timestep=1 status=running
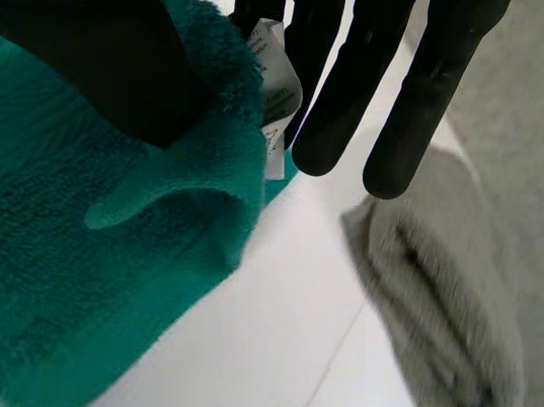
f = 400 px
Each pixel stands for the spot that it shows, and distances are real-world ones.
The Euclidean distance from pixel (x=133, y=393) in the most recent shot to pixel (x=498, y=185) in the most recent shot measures 64cm.
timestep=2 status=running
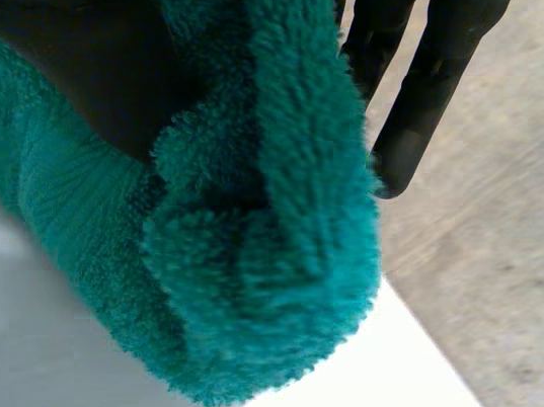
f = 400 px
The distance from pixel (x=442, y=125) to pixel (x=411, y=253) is 22cm.
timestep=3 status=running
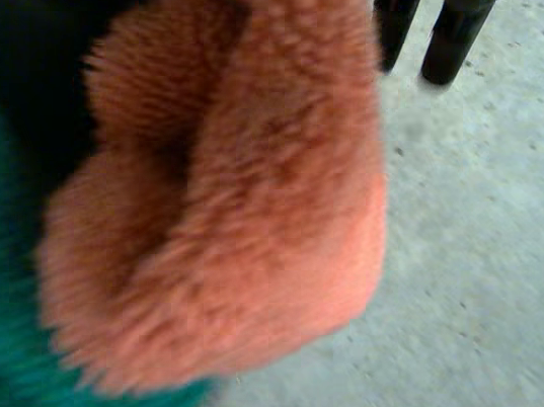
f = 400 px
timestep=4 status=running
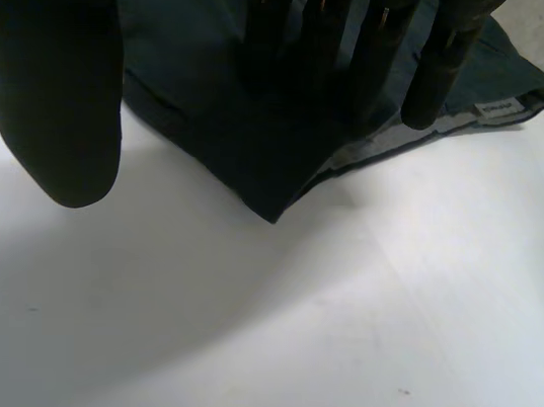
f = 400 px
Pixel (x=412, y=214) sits 22cm from the camera.
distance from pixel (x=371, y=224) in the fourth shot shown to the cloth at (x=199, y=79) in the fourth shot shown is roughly 10cm
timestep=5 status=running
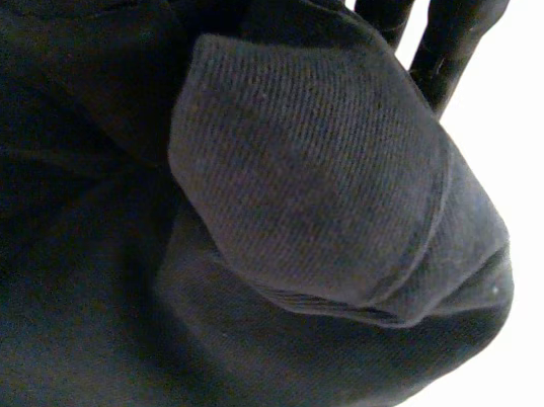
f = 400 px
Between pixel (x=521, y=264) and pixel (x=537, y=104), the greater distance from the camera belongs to pixel (x=537, y=104).
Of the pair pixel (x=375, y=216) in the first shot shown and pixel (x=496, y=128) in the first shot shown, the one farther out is pixel (x=496, y=128) in the first shot shown.
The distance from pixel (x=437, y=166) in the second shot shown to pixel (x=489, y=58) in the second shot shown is 20cm.
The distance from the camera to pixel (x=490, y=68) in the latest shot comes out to 73cm.
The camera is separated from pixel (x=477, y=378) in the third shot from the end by 55cm.
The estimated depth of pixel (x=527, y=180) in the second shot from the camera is 58cm.
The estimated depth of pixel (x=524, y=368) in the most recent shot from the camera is 60cm.
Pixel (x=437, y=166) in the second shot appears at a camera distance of 65cm.
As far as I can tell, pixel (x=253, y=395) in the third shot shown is 56cm from the camera.
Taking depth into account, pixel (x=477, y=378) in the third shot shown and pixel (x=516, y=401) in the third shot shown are 6cm apart.
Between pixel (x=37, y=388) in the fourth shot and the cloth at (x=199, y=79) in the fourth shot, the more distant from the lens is the cloth at (x=199, y=79) in the fourth shot.
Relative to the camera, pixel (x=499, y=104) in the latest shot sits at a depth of 72cm.
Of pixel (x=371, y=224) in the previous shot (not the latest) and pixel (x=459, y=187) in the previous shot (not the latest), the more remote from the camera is pixel (x=459, y=187) in the previous shot (not the latest).
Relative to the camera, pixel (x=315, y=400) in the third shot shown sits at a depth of 56cm.
